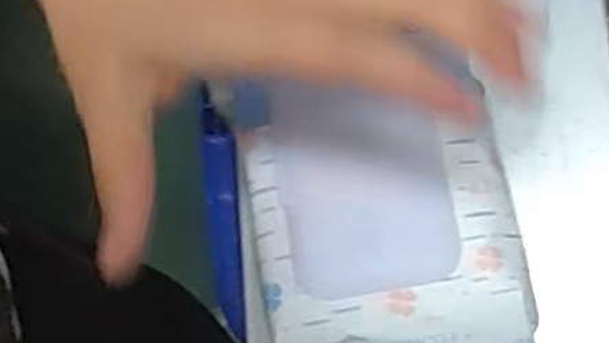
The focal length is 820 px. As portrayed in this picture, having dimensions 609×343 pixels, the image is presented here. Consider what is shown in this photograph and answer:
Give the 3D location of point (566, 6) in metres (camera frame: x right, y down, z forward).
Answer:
(0.125, -0.078, 0.379)

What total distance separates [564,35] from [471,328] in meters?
0.159

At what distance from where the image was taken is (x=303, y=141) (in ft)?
1.018

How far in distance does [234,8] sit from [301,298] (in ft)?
0.351

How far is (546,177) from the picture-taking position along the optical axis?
36.2cm

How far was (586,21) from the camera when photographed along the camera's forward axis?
378mm

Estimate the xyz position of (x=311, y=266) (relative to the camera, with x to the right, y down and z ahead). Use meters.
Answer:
(0.003, 0.035, 0.297)

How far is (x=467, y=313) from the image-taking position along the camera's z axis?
28.8 cm

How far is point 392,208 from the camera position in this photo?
299mm

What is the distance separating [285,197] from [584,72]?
0.531 feet

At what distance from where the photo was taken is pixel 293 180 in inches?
12.09

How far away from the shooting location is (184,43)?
249 millimetres

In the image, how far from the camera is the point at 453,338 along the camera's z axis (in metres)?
0.289

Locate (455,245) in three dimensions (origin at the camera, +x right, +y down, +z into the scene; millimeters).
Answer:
(56, 27, 293)

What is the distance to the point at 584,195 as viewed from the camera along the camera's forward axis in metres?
0.356

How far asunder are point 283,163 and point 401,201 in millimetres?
47
